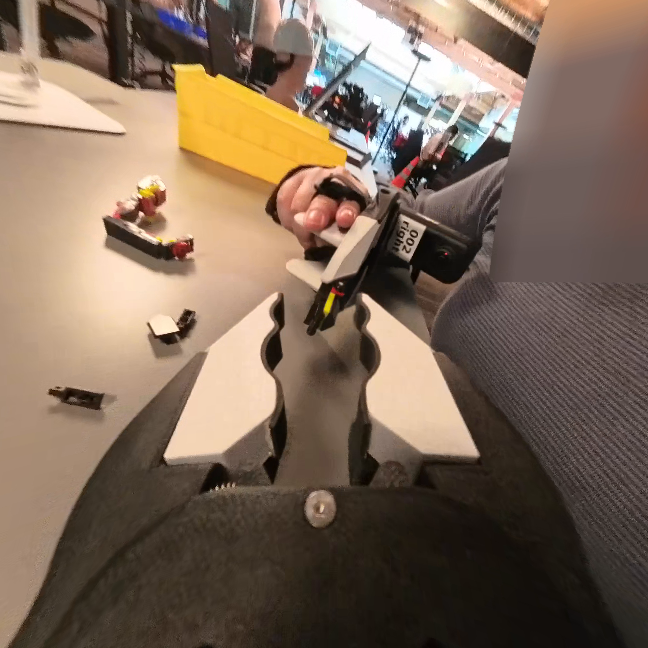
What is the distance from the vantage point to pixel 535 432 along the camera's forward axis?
0.615ft

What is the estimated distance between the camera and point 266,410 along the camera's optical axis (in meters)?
0.073

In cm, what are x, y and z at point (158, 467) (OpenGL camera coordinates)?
(-3.7, -3.2, -6.0)

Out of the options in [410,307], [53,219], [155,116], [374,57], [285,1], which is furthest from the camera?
[374,57]

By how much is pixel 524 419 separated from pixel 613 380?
0.055 m

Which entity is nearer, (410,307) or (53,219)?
(53,219)

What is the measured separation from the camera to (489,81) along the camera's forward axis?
4673 mm

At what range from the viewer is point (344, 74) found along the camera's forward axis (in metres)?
0.965

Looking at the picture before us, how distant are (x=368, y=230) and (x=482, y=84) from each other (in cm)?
672.6

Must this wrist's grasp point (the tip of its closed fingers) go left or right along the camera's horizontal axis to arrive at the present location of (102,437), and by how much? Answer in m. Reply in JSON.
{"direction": "left", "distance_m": 0.107}

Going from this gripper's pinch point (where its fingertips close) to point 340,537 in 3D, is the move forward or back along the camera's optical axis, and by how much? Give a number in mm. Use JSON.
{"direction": "back", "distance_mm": 106}

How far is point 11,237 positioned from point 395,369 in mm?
278

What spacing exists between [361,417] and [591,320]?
16.9 cm

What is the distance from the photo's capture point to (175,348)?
181 mm

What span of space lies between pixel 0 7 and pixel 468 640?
10.160ft

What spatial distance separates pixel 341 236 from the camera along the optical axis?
0.183m

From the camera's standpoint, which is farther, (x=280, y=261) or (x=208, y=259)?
(x=280, y=261)

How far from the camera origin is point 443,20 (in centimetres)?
396.5

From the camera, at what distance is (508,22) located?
12.429 ft

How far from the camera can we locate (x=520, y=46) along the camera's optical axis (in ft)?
13.166

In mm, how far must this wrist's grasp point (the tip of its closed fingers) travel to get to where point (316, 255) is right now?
104

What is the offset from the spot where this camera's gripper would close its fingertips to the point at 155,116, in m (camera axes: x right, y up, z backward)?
(-0.328, 0.387, -0.376)

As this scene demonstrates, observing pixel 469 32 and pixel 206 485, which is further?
pixel 469 32

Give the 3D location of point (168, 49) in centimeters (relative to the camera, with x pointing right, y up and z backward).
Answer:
(-167.9, 296.7, -293.8)

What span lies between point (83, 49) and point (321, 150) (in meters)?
4.267

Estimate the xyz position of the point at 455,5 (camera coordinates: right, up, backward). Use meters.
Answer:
(1.857, 4.511, -3.851)

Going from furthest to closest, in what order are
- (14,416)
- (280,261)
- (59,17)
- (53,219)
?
(59,17) → (280,261) → (53,219) → (14,416)
